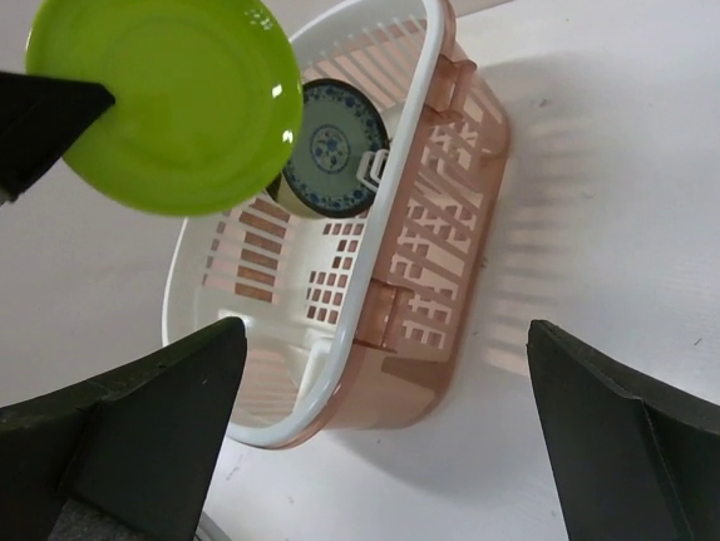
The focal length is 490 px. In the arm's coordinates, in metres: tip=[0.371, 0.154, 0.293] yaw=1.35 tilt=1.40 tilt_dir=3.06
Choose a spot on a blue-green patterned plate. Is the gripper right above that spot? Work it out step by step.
Blue-green patterned plate: at (344, 126)
Where the gripper would land: (655, 436)
Error right in the picture ≈ -0.193 m
Error up in the picture ≈ 0.301 m
Picture right, in the arm's axes = (cos(yaw), sin(yaw)) = (cos(1.35), sin(1.35)) = (0.219, 0.976)
Picture up, in the arm's axes = (-sin(yaw), cos(yaw)) = (-0.976, 0.219)
Move = error right × picture right + error up × picture up = -0.193 × (0.219, 0.976) + 0.301 × (-0.976, 0.219) = (-0.336, -0.122) m
Goal = tip + move = (0.371, 0.154) + (-0.336, -0.122) = (0.035, 0.032) m
Length of the move = √((-0.336)² + (-0.122)²) = 0.357 m
Lined up (within 0.02 m)? 0.357 ≥ 0.02, so no
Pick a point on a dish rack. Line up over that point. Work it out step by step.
Dish rack: at (351, 306)
Where the gripper would land: (655, 436)
Error right in the picture ≈ -0.127 m
Error up in the picture ≈ 0.075 m
Picture right, in the arm's axes = (cos(yaw), sin(yaw)) = (cos(1.35), sin(1.35)) = (0.219, 0.976)
Picture up, in the arm's axes = (-sin(yaw), cos(yaw)) = (-0.976, 0.219)
Move = error right × picture right + error up × picture up = -0.127 × (0.219, 0.976) + 0.075 × (-0.976, 0.219) = (-0.101, -0.108) m
Goal = tip + move = (0.371, 0.154) + (-0.101, -0.108) = (0.270, 0.046) m
Length of the move = √((-0.101)² + (-0.108)²) = 0.148 m
Lined up to begin with (within 0.02 m)? 0.148 ≥ 0.02, so no
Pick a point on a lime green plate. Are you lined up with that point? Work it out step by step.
Lime green plate: at (193, 57)
Where the gripper would land: (655, 436)
Error right in the picture ≈ -0.141 m
Error up in the picture ≈ 0.204 m
Picture right, in the arm's axes = (cos(yaw), sin(yaw)) = (cos(1.35), sin(1.35)) = (0.219, 0.976)
Picture up, in the arm's axes = (-sin(yaw), cos(yaw)) = (-0.976, 0.219)
Move = error right × picture right + error up × picture up = -0.141 × (0.219, 0.976) + 0.204 × (-0.976, 0.219) = (-0.230, -0.093) m
Goal = tip + move = (0.371, 0.154) + (-0.230, -0.093) = (0.141, 0.061) m
Length of the move = √((-0.230)² + (-0.093)²) = 0.248 m
Lined up (within 0.02 m)? 0.248 ≥ 0.02, so no
